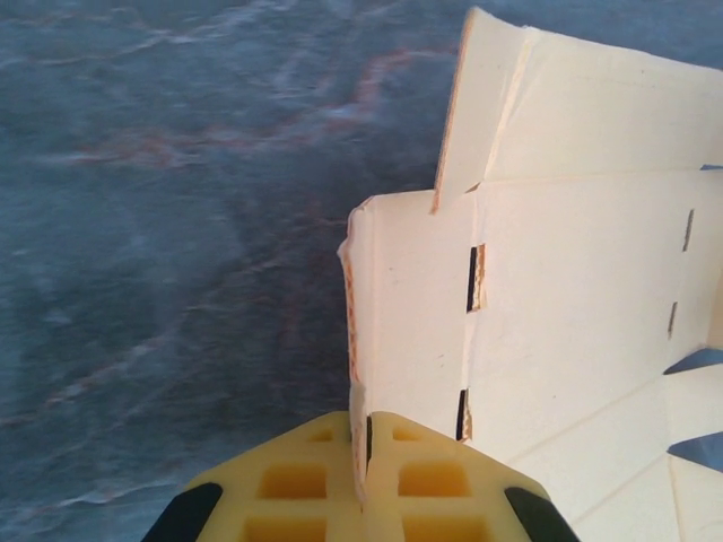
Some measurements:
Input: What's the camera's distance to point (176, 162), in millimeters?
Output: It's roughly 117 mm from the lens.
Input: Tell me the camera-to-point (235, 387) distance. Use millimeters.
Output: It's about 121 mm away.
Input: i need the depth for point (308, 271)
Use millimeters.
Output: 134 mm.
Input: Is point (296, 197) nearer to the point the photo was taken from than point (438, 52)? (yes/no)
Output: yes
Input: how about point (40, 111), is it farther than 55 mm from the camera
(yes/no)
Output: yes
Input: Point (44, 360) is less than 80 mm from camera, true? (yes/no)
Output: no
